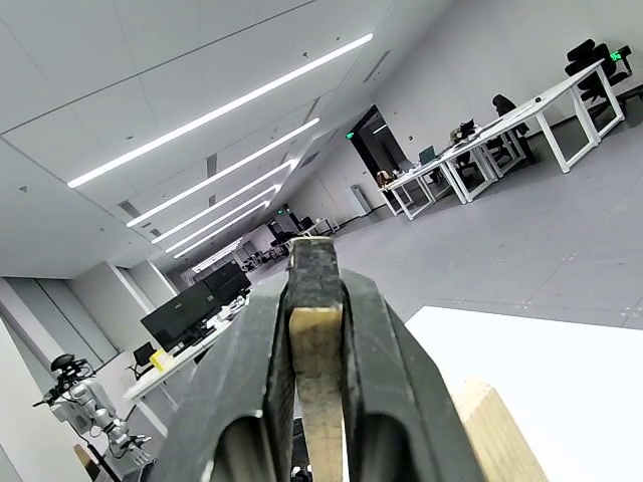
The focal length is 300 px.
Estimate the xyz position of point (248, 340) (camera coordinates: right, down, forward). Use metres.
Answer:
(-0.015, 0.017, 0.065)

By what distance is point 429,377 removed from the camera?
0.198 ft

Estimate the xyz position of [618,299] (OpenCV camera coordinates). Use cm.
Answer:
(133.8, 17.8, 135.0)

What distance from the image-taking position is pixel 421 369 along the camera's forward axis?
62 mm

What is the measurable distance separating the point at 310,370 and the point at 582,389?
0.469 m

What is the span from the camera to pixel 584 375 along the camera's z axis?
39.5 cm

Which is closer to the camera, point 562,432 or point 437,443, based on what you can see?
point 437,443

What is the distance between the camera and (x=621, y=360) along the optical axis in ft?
1.249

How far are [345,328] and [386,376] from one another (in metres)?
0.017

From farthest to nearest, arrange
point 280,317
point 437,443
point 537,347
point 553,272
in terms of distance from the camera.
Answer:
1. point 553,272
2. point 537,347
3. point 280,317
4. point 437,443

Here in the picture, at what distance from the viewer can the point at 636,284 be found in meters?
1.355

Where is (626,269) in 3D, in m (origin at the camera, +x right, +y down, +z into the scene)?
(1.489, 0.047, 1.461)

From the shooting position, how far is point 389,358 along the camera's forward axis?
0.062m

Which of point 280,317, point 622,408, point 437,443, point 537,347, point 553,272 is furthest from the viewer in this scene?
point 553,272

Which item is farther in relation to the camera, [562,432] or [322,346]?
[562,432]

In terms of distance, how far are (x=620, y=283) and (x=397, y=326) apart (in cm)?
194.2

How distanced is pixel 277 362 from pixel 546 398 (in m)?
0.485

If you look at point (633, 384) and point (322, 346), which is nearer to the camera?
point (322, 346)

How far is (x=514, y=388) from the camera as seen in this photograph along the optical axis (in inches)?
17.44

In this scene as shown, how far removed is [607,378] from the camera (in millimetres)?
373

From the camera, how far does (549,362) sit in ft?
1.457

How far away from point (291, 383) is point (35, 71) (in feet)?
9.433
